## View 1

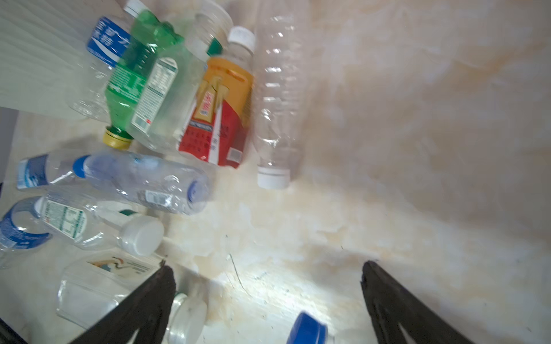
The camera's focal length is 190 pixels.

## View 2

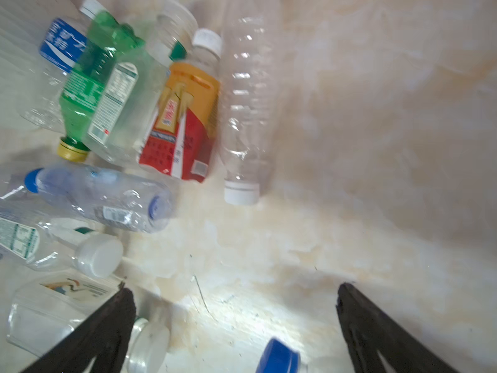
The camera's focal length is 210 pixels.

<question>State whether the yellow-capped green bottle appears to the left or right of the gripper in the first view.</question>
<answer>left</answer>
